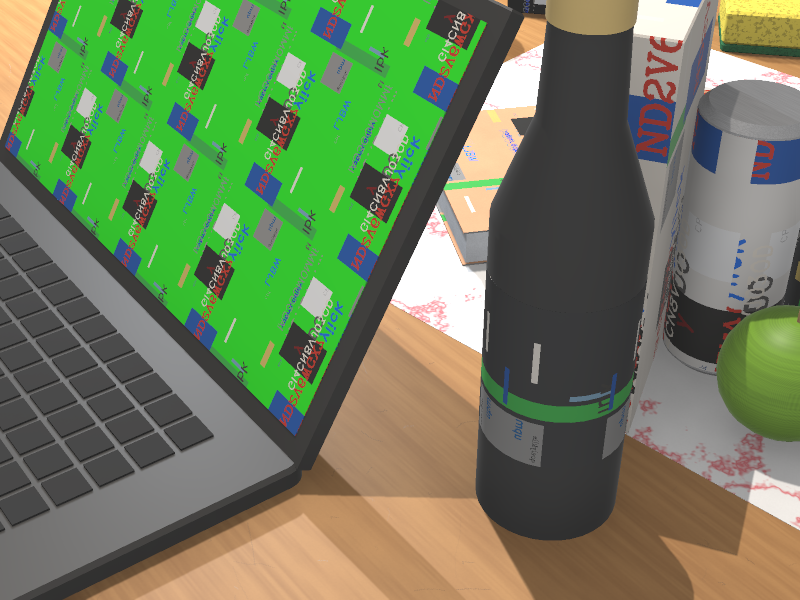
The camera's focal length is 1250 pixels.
From the spot at (747, 103), how far is the bottle at (565, 286)?
A. 623 mm B. 158 mm C. 313 mm
B
Guess how far the bottle at (565, 286) is from the lens.
A. 1091 mm B. 278 mm C. 691 mm D. 438 mm
D
What's the depth of the can at (734, 217) in this frame?
A. 350 mm B. 544 mm
B
Estimate the distance between the camera and the spot at (144, 437).
A. 544 mm B. 1064 mm C. 278 mm D. 2082 mm
A
For this image, is the camera closer to the spot at (445, 163) or not, when compared with the spot at (36, 286)?
A. No B. Yes
B
